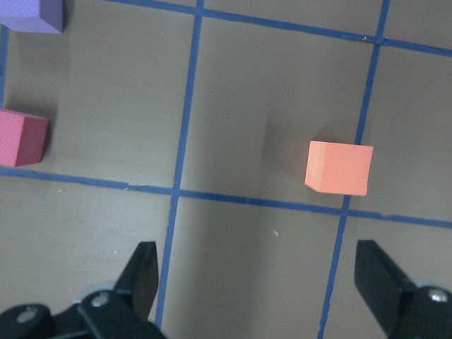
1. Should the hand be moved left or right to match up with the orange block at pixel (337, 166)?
Right
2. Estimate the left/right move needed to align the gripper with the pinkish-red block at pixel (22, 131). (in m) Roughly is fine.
Left by 0.26 m
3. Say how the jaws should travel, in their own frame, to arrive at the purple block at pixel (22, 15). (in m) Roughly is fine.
Left by 0.24 m; up by 0.16 m; forward by 0.23 m
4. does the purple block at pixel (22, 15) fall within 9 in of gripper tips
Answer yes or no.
No
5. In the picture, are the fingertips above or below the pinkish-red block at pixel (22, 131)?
Below
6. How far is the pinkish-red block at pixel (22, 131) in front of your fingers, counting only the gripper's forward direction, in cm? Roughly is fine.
23 cm
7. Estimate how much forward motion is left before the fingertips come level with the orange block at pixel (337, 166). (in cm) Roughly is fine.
25 cm
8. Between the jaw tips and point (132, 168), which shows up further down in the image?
The jaw tips
